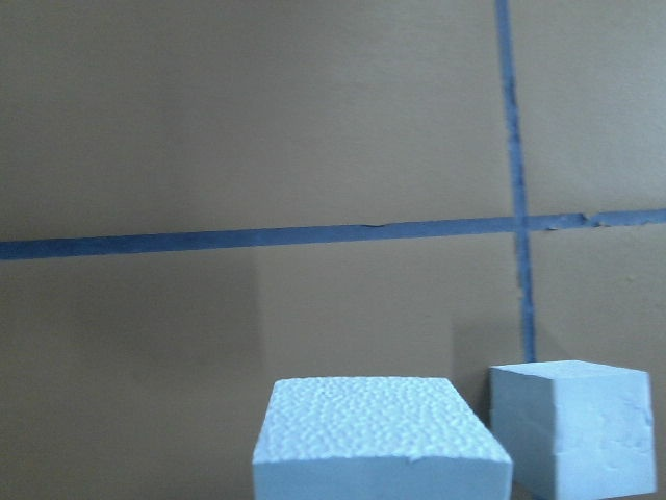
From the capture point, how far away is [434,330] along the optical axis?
0.291 metres

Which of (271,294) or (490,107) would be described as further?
(490,107)

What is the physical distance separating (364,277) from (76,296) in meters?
0.159

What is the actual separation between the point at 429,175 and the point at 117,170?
0.182m

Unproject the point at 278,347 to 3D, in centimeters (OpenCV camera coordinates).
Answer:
(-3.1, 5.4, 27.5)

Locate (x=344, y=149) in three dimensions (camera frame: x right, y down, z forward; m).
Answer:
(0.007, -0.062, 0.293)

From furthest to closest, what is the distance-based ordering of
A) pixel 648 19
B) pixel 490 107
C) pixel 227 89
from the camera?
pixel 648 19
pixel 490 107
pixel 227 89

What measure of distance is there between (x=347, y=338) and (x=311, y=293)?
0.033 meters

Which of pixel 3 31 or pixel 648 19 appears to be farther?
pixel 648 19

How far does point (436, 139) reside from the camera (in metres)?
0.303

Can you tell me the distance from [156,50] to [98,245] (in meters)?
0.117

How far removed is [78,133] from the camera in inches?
10.56

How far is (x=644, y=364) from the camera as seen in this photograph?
31.2 centimetres

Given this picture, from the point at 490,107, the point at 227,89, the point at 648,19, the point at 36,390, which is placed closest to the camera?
the point at 36,390

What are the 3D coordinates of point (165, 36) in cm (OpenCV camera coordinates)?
(-9.7, -12.5, 28.1)

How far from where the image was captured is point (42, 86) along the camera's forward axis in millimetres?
267

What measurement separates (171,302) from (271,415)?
0.127 metres

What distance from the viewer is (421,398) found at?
0.173m

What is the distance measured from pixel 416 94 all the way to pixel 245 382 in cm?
20.2

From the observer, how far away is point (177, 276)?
0.884ft

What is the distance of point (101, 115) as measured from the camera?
0.271 meters

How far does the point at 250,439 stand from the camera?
0.879 ft

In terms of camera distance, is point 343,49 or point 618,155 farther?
point 618,155
